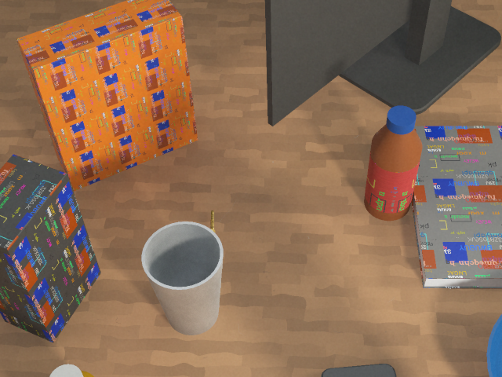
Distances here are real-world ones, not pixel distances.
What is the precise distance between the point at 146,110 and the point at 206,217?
0.481ft

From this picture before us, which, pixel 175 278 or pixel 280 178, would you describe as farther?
pixel 280 178

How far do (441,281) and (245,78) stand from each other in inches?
15.85

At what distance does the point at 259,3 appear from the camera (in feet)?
3.851

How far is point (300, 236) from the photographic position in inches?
35.46

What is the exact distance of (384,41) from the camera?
1095 mm

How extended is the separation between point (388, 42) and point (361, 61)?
56mm

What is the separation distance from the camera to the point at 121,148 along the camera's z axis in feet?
3.090

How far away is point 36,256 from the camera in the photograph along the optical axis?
0.737 m

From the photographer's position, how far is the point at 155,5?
2.815 ft

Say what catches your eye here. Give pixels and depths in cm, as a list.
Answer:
- cup (185,266): 82.5 cm
- box (41,249): 74.2 cm

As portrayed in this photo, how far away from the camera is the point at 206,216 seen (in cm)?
92.4

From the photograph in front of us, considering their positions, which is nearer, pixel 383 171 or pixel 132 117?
pixel 383 171

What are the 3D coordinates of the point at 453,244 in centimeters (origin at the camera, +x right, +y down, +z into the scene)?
(22.6, 6.3, 86.1)

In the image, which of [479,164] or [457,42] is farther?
[457,42]

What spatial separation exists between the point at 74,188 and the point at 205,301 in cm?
27.5

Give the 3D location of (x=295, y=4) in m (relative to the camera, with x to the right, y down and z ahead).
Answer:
(0.046, -0.192, 0.805)

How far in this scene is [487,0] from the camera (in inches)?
45.68
